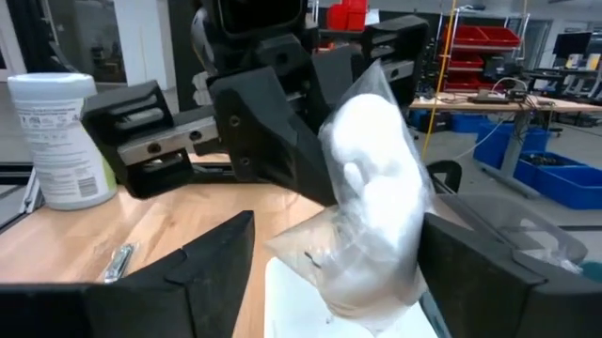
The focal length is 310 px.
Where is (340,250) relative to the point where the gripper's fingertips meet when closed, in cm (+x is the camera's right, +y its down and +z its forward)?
(0.1, 0.6, -1.4)

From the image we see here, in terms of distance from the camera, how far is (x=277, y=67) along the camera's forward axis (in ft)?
0.51

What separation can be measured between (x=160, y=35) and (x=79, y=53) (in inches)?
49.57

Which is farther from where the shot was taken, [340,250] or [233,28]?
[233,28]

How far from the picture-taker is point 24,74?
49.6 centimetres

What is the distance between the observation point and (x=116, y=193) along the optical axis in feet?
1.89

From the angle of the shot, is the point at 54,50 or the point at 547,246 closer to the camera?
the point at 547,246

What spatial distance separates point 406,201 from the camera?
3.75 inches

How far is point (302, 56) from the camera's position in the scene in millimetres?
158

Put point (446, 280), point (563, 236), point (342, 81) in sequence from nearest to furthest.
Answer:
1. point (446, 280)
2. point (342, 81)
3. point (563, 236)

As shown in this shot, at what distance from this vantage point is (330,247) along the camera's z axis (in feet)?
0.32

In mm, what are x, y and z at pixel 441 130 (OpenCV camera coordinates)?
(1930, -557, 4187)

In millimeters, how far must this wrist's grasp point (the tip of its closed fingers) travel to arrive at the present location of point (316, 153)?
27

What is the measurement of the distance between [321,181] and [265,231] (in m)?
0.37

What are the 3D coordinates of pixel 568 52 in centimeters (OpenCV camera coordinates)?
(398.3, -178.3, 450.2)

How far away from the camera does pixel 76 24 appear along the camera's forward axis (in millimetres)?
4490

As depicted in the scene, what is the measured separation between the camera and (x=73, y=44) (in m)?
4.54

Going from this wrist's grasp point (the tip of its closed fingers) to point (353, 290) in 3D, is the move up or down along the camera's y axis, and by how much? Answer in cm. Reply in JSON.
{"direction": "down", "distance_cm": 1.8}

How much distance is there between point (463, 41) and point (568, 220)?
11.114ft

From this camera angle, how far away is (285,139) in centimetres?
12.4

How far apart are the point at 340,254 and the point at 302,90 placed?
9.8cm

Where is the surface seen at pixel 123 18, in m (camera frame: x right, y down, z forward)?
(-2.707, -2.326, 4.570)

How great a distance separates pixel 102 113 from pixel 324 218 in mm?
103

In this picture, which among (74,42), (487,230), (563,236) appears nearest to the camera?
(563,236)

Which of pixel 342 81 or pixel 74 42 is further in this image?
pixel 74 42

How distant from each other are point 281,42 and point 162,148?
0.261 feet

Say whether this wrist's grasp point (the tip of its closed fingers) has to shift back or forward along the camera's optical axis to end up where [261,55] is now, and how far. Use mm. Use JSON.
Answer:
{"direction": "forward", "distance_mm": 43}
